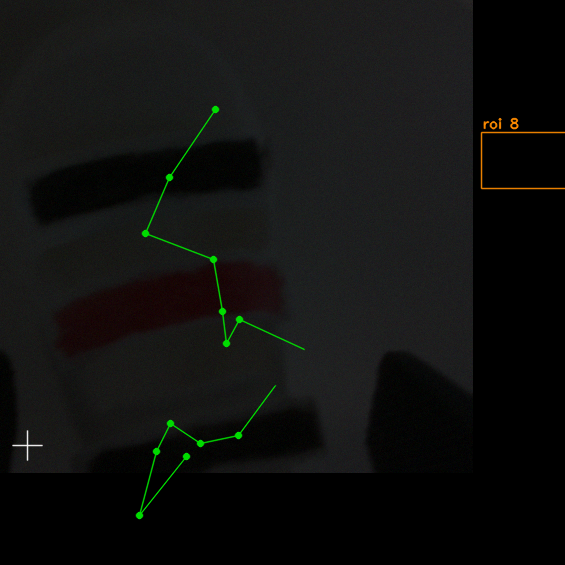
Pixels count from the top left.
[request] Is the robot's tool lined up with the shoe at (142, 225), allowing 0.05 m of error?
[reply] Yep
